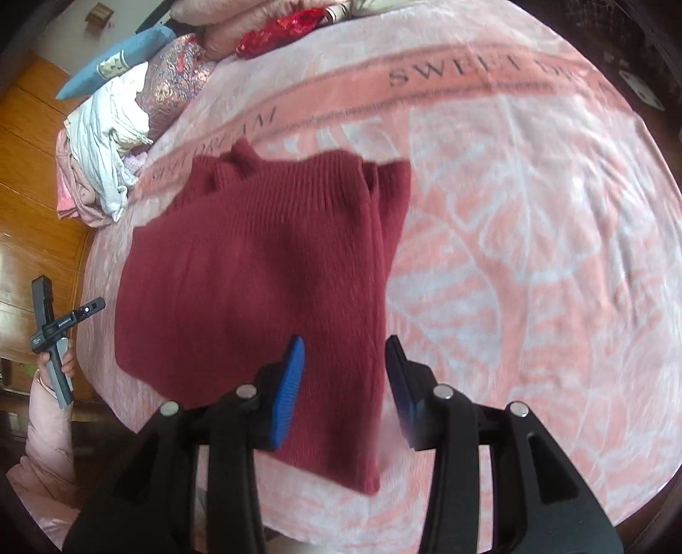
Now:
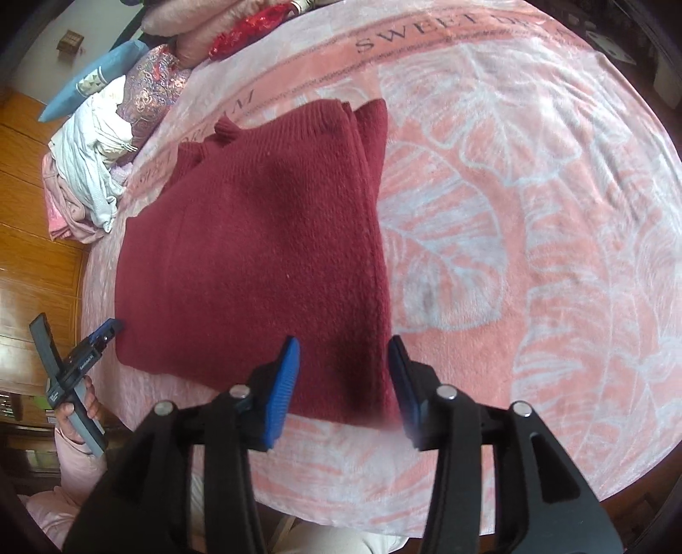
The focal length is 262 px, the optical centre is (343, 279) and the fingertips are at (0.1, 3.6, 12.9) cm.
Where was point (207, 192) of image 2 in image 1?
[217, 237]
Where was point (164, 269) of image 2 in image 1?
[169, 297]
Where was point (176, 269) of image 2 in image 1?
[182, 303]
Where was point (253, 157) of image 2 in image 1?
[266, 215]
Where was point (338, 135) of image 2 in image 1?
[355, 218]
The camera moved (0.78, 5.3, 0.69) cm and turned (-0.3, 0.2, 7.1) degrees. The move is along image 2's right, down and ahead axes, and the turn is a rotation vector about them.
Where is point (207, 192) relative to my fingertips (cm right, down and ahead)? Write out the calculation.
Match in image 1: (217, 237)
Lens distortion: too large to triangulate
Depth by eye ≈ 24.3 cm
Right of the camera ≈ -14.7 cm
Down from the camera ≈ -9.3 cm
From the fingertips = (right, down, depth) − fingertips = (-14.7, -9.3, 24.3) − (0.1, 3.6, 12.9) = (-14.8, -12.9, 11.4) cm
Between the fingers? no
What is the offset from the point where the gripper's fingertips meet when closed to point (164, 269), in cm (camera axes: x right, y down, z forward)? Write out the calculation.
Match in image 1: (169, 297)
Lens distortion: too large to triangulate
Depth by eye ≈ 24.8 cm
Right of the camera ≈ -20.5 cm
Down from the camera ≈ -1.1 cm
From the fingertips = (right, down, depth) − fingertips = (-20.5, -1.1, 24.8) − (0.1, 3.6, 12.9) = (-20.6, -4.7, 11.9) cm
Between the fingers? no
